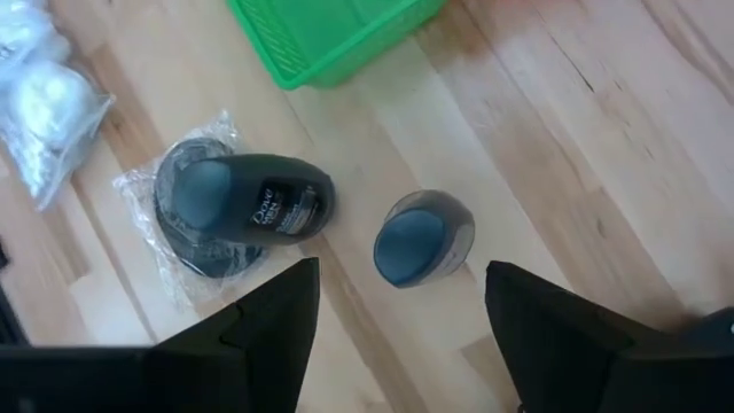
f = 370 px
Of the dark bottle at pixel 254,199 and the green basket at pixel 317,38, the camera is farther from the green basket.
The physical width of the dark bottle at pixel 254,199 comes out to 39 millimeters.
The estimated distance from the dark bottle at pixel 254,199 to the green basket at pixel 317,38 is 138 millimeters.
